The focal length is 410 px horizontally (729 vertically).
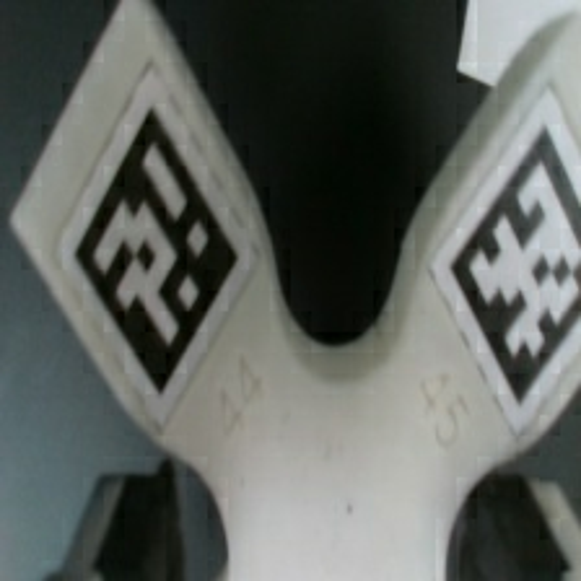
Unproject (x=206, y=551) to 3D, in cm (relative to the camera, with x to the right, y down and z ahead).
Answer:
(-2.6, 4.3, 11.9)

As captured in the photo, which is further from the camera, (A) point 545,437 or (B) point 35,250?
(A) point 545,437

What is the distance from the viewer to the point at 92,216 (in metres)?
0.07

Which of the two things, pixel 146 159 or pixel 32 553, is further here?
pixel 32 553

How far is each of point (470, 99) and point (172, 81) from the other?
7.5 centimetres

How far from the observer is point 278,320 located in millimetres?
73

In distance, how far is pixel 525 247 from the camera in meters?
0.07

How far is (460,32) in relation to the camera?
103mm

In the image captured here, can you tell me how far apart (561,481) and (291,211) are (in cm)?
8.9

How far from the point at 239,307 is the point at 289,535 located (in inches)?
1.03

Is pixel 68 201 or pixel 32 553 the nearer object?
pixel 68 201

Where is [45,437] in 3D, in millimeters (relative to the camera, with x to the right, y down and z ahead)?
(-70, 24, 116)

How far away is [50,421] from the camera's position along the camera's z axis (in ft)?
0.38

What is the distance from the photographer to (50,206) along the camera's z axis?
70 mm

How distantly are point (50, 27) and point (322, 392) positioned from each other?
0.09 metres

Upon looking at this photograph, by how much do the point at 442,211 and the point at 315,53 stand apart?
4.5 centimetres

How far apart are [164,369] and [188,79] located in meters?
0.03

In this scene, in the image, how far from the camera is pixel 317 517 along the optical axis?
3.02 inches

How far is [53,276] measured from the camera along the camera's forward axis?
71 mm

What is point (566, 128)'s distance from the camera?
0.07 metres

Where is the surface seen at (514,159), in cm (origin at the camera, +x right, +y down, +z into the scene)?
(3.8, -1.2, 7.0)
